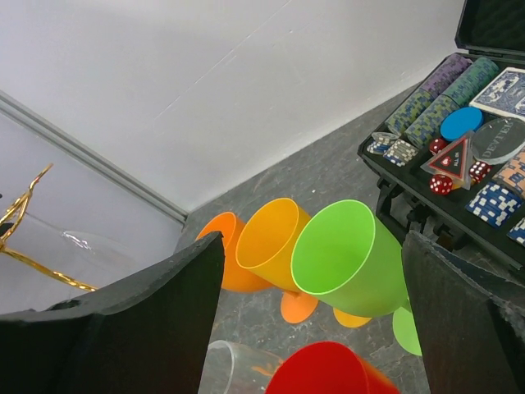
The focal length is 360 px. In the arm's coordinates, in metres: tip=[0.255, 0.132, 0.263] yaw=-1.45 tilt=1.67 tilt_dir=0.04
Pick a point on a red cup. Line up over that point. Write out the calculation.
Red cup: at (324, 369)
Going straight down, the gripper lands at: (488, 378)
Offset right in the image ≈ -0.076 m
Offset up in the image ≈ -0.005 m (as if seen from straight overhead; perspective puts the point's pixel above the landing spot)
Image right, in the arm's axes = (cos(yaw), sin(yaw)) = (cos(-1.45), sin(-1.45)) = (0.121, -0.993)
Image up, in the arm's axes = (-sin(yaw), cos(yaw)) = (0.993, 0.121)
Move = offset right × image right + offset up × image up = -0.076 × (0.121, -0.993) + (-0.005) × (0.993, 0.121) = (-0.014, 0.075) m
New position = tip + move = (0.255, 0.132) + (-0.014, 0.075) = (0.241, 0.207) m
Length of the move = √((-0.014)² + 0.075²) = 0.076 m
Lined up before the move (within 0.02 m)? 0.076 ≥ 0.02, so no
